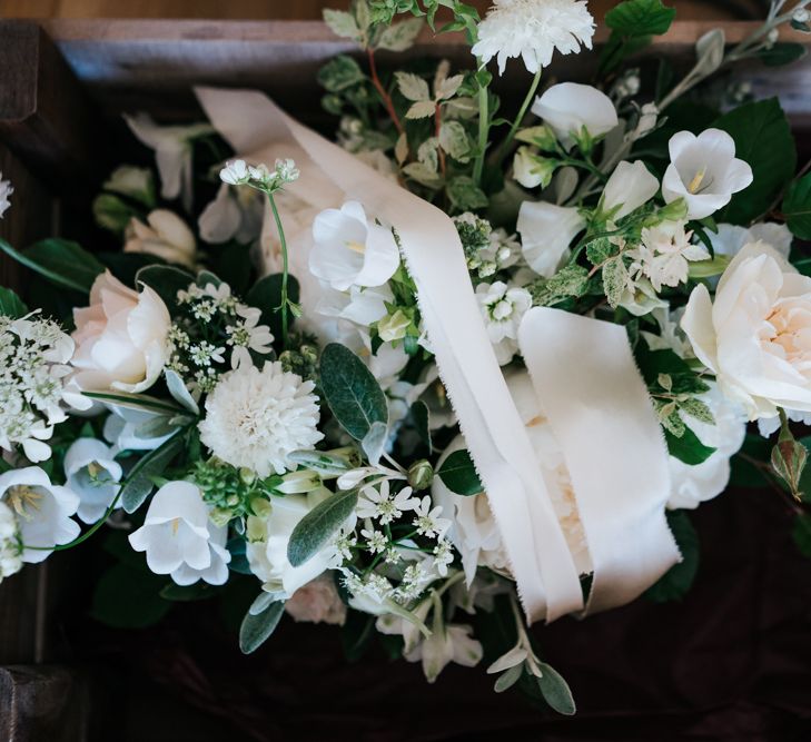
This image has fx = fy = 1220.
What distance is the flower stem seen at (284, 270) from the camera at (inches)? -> about 22.6 inches
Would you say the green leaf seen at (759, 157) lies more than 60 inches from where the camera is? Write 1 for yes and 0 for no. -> 0
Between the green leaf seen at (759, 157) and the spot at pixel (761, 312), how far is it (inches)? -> about 5.1 inches
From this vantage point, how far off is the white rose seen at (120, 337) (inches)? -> about 22.1 inches
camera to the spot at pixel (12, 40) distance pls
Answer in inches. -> about 24.9 inches
